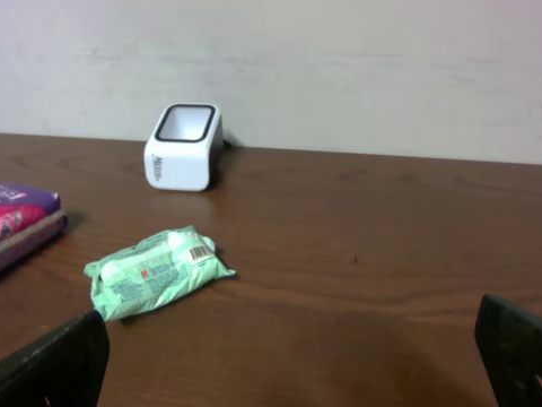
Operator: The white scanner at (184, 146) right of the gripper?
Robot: no
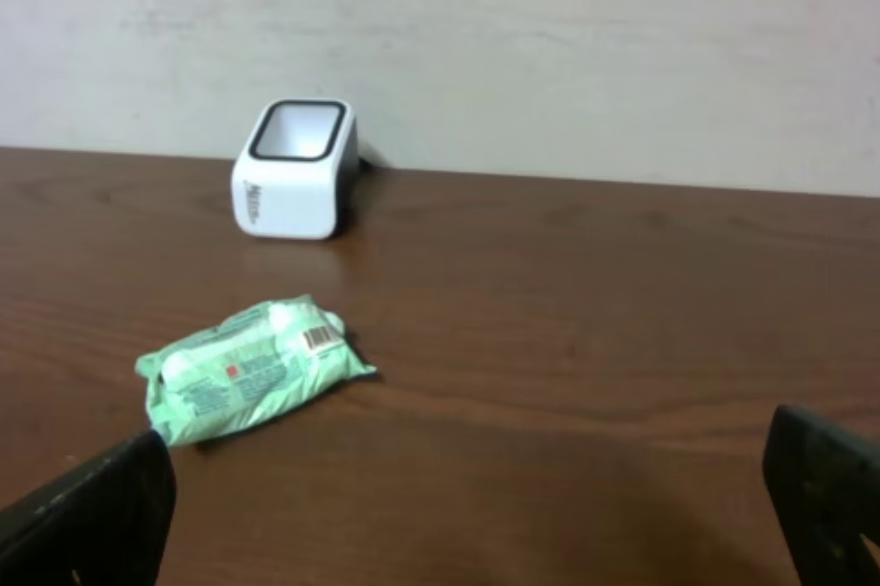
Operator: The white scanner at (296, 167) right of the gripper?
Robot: no
